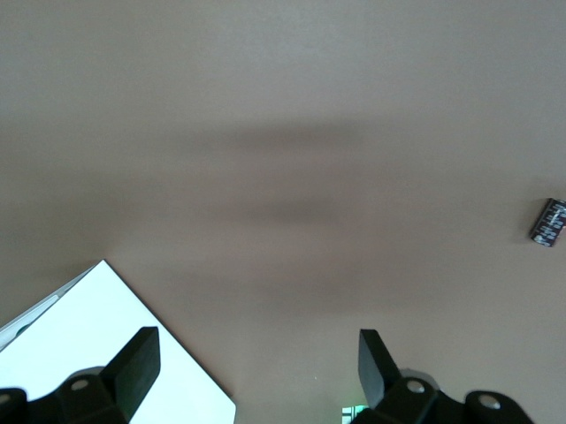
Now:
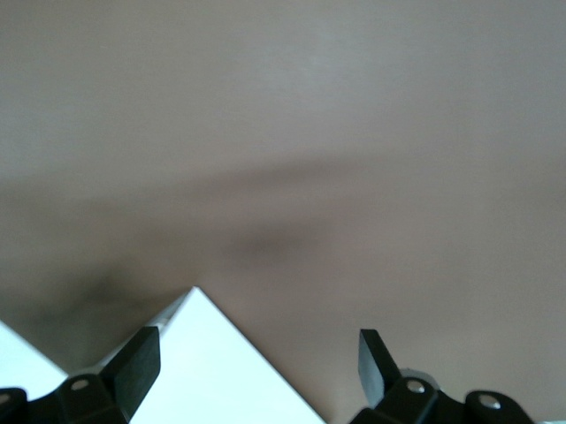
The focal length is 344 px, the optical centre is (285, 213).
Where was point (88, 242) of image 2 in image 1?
out of view
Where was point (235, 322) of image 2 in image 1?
[140, 296]
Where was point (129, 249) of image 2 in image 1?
[35, 219]
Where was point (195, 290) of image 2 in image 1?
[102, 263]
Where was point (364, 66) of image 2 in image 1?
[263, 64]
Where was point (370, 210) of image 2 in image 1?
[267, 205]
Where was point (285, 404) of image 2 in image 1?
[179, 374]
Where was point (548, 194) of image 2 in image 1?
[435, 206]
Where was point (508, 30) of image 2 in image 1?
[404, 44]
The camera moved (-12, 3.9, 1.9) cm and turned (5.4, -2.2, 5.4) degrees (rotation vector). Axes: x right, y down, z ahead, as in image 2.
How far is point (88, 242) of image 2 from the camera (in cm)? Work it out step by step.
Match in image 1: out of view, so can't triangulate
Depth by eye: about 48.7 cm
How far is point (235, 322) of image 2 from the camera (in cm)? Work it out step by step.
Match in image 1: (140, 296)
Lens distortion: small
With the camera's turn undone = (140, 296) rotated by (-5.4, 2.2, -5.4) degrees = (161, 343)
Parallax in x = 161 - 235 = -74 px
Pixels from centre = 161 - 285 = -124 px
Depth = (focal length * move right - pixels from centre * move ahead) / parallax = (344 * (-12) - (-124) * 1.9) / (-74) = (-4128 - (-235.6)) / (-74) = -3892.4 / (-74) = 52.6 cm
